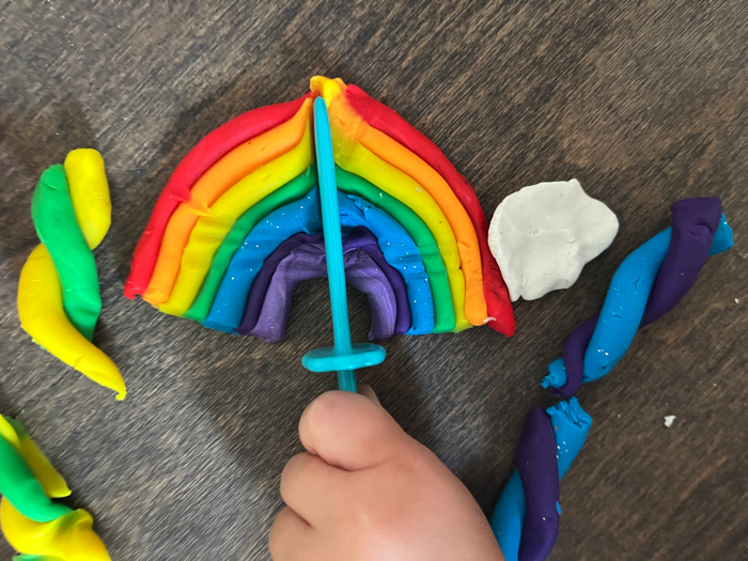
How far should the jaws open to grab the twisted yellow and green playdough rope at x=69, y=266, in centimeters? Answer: 2.0
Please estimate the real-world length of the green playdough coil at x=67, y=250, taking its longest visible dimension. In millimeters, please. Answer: 49
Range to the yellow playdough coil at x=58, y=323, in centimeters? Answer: 15.0
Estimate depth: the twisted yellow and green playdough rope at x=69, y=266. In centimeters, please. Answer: 15.0
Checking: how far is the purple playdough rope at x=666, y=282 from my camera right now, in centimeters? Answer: 16.2
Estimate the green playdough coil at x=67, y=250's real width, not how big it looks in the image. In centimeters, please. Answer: 1.1
